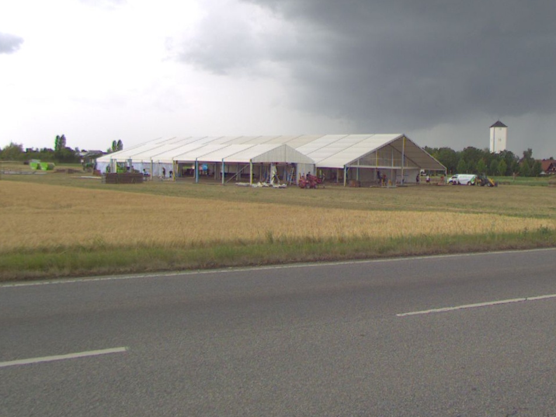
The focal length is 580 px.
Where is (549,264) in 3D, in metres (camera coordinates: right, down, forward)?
(4.86, 0.95, 10.00)

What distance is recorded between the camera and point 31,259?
924 centimetres

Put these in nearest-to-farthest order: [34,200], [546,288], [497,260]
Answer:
[546,288], [497,260], [34,200]

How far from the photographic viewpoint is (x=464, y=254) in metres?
11.1

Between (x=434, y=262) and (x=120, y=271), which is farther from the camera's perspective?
(x=434, y=262)

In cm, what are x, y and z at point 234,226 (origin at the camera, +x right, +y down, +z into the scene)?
(-114, 45, 1556)

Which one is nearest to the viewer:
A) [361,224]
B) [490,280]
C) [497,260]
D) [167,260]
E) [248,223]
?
[490,280]

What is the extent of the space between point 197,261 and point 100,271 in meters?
1.56

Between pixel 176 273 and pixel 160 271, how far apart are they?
228mm

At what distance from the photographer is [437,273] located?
895 cm

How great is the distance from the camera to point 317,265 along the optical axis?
9783 millimetres

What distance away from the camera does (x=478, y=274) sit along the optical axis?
8791 millimetres

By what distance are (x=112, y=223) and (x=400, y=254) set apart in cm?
821

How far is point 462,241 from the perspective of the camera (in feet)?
41.5

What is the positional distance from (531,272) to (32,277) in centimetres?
756

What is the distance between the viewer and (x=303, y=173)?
77.9 meters

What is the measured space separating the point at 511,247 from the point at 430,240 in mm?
1809

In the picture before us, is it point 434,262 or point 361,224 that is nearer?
point 434,262

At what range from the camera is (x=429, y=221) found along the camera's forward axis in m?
19.5

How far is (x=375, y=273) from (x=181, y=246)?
388cm

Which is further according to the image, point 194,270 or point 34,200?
point 34,200

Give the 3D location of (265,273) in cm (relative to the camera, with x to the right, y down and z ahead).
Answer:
(-18, 96, 895)

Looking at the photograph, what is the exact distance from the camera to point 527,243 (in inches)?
509
